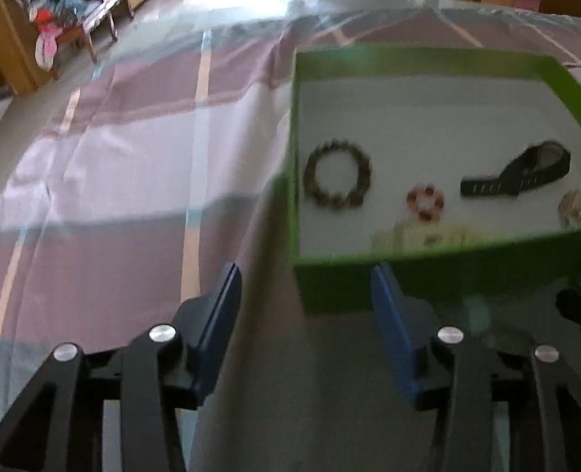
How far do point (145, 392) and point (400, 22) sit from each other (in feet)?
1.806

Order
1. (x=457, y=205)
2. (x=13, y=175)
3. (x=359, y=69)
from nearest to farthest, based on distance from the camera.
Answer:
(x=457, y=205) < (x=359, y=69) < (x=13, y=175)

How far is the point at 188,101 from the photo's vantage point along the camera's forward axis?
0.358 metres

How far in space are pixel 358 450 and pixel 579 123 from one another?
330 millimetres

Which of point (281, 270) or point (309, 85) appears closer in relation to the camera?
point (281, 270)

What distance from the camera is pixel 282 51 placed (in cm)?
38.7

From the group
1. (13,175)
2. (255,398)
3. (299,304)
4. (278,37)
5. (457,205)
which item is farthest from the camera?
(278,37)

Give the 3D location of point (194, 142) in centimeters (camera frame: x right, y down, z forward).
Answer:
(-9.6, -9.1, 31.7)

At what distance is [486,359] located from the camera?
6.6cm

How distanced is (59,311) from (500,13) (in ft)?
2.576

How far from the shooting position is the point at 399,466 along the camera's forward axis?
0.500 feet

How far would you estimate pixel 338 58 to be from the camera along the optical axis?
0.866 ft

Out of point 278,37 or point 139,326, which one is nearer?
point 139,326

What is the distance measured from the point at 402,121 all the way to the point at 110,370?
0.303 m

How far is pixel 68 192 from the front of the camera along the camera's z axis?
299 millimetres

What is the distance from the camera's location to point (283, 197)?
255 millimetres

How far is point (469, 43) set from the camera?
38.2 cm

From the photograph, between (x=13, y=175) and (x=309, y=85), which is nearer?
(x=309, y=85)

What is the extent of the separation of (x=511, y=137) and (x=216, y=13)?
0.541 metres

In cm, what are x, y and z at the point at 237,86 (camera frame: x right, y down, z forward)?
(-6.3, -17.2, 36.3)

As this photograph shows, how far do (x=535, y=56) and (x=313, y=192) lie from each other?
269 mm

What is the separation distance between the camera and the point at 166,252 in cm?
25.0

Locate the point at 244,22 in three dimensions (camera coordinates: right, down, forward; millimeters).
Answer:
(-80, -346, 471)
